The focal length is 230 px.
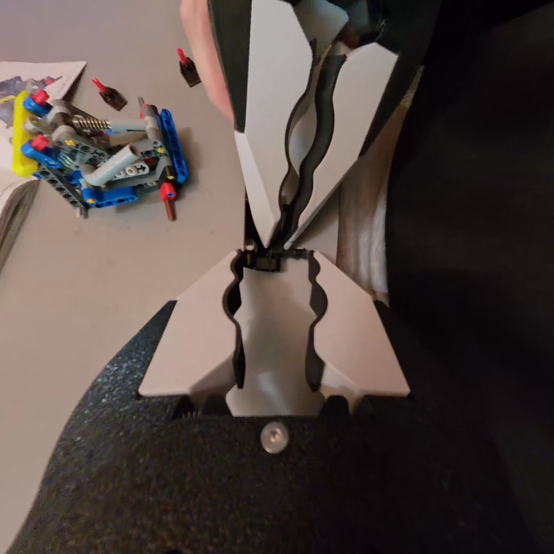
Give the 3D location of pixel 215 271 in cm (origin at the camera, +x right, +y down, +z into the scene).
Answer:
(-2.9, -0.2, 11.2)

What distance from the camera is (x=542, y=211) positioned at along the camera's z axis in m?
0.10

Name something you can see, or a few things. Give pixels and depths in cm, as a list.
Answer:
- booklet (45, 78): 22.6 cm
- black assembly (265, 263): 14.6 cm
- grey table (90, 299): 17.2 cm

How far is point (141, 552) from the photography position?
0.04 m

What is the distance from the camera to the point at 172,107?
0.657 ft

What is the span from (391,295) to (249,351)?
0.10 metres

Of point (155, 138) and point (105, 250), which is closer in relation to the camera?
point (155, 138)

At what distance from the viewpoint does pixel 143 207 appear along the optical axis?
0.18 meters

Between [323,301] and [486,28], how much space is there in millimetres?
192

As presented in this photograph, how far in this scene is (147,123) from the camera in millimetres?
148

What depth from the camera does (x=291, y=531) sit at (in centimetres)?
3.8

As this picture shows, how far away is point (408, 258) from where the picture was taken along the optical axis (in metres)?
0.14

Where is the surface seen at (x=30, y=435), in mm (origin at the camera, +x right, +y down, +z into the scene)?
(-166, 107, 156)

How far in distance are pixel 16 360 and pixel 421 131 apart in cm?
32.6

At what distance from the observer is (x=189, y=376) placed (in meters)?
0.07

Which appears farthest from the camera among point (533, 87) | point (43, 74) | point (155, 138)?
point (43, 74)

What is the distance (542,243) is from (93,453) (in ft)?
0.55
